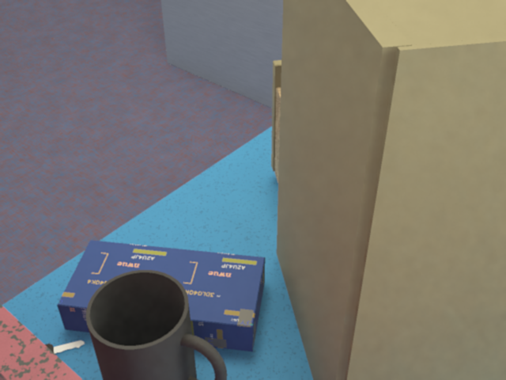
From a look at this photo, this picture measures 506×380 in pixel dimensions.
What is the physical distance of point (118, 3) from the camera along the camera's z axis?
111.27 inches

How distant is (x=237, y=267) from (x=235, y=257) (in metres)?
0.014

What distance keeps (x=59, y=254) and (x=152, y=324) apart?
1.067 meters

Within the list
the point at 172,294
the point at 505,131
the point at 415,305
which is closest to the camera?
the point at 505,131

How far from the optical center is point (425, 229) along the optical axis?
358 millimetres

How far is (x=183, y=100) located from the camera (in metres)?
2.128

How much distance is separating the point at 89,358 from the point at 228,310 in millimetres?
137

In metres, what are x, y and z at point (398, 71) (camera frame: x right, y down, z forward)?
(0.070, -0.057, 0.285)

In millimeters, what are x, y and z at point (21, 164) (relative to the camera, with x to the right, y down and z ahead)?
(-711, -79, 1834)

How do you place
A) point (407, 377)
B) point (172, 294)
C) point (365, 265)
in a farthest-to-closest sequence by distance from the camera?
point (172, 294) → point (407, 377) → point (365, 265)

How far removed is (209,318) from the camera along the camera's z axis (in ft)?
1.777

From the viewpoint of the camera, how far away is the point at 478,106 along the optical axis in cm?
30.7

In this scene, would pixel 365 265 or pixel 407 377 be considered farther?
pixel 407 377

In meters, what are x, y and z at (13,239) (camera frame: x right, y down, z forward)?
(-0.633, 0.130, 1.574)

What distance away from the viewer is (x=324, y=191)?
0.418 m

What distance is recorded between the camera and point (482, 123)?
31.5 cm

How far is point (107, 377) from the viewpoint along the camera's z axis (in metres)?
0.479

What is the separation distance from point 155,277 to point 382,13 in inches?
11.57

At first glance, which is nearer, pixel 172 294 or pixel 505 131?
pixel 505 131

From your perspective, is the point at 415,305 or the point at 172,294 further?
the point at 172,294

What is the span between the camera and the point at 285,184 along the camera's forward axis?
561mm

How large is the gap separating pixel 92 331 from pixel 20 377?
212 mm

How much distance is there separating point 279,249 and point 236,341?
0.122m
